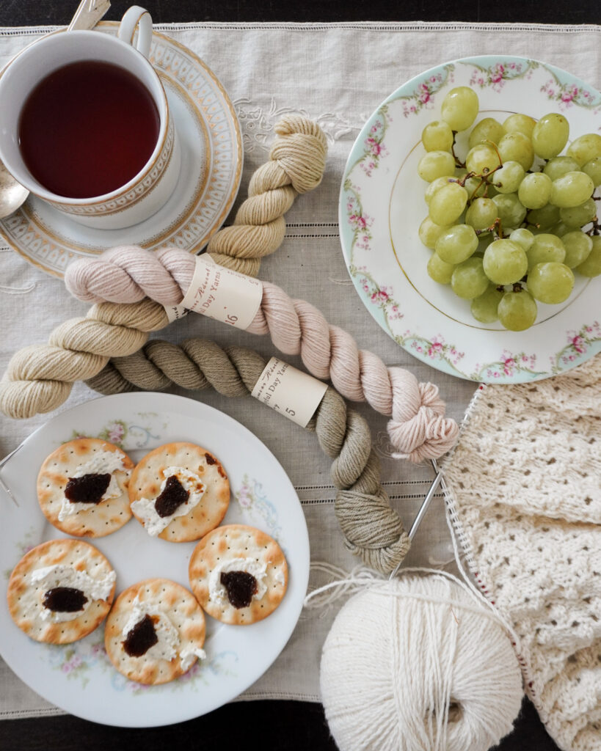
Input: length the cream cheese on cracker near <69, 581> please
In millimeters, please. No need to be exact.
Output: 46 millimetres or so.
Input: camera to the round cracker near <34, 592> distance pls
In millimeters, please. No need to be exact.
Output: Close to 444 millimetres.
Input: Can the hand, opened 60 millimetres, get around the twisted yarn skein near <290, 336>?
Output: yes
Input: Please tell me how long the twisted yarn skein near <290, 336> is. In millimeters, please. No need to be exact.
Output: Best guess, 235 millimetres.
